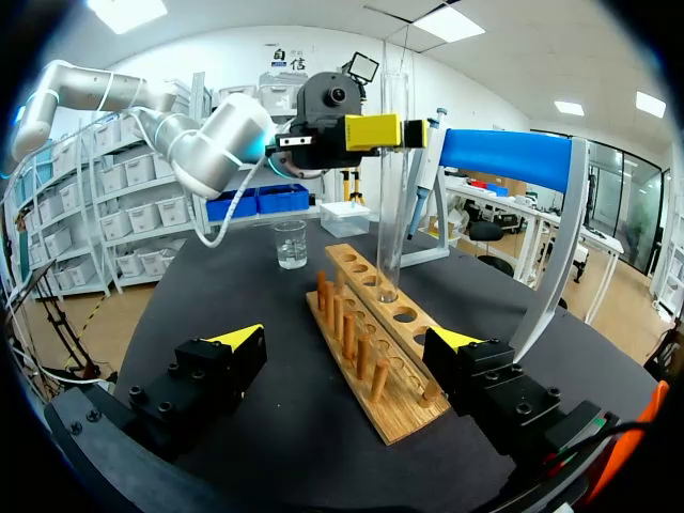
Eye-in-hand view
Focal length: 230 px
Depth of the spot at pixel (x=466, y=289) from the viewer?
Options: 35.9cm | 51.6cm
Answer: 35.9cm
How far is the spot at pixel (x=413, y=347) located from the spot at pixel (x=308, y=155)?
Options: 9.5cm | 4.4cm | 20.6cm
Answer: 20.6cm
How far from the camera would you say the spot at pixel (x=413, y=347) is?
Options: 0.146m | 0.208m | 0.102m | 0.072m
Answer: 0.146m
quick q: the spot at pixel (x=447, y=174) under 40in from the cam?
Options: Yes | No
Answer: No
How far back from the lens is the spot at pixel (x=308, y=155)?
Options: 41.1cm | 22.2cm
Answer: 22.2cm
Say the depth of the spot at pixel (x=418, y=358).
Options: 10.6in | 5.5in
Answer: 5.5in
